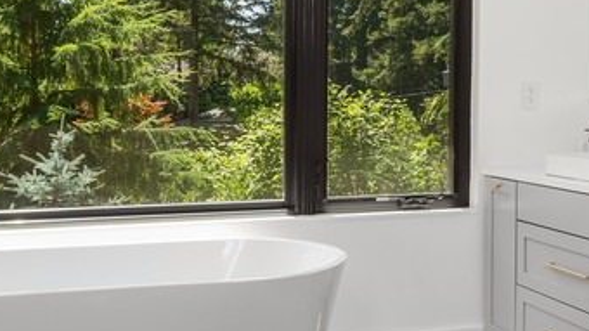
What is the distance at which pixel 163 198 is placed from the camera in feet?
11.5

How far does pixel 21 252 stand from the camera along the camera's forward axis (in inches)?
125

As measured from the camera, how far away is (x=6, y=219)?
3339mm

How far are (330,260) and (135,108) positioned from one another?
99 cm

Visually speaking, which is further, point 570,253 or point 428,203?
point 428,203

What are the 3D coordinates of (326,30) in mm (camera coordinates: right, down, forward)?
(126, -521, 3566)

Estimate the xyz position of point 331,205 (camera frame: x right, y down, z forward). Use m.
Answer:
(0.15, 0.16, 3.63)

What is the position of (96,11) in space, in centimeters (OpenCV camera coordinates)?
(-71, -55, 338)

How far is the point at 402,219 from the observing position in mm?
3631

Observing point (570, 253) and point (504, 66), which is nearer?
point (570, 253)

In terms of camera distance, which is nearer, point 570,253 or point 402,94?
point 570,253

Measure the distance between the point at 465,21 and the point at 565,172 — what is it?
31.6 inches

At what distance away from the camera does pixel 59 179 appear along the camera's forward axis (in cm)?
339

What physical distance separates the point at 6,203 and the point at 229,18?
1.06 m

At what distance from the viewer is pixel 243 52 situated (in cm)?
354

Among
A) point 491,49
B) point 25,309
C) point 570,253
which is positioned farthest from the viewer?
point 491,49

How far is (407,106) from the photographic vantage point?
3.72m

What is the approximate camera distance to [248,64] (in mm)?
3544

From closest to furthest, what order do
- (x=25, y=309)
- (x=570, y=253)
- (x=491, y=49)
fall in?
(x=25, y=309)
(x=570, y=253)
(x=491, y=49)

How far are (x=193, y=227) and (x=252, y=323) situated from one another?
0.88 meters

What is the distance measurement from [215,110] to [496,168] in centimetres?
115

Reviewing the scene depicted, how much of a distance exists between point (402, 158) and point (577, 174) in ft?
2.55

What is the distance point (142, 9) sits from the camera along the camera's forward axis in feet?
11.2
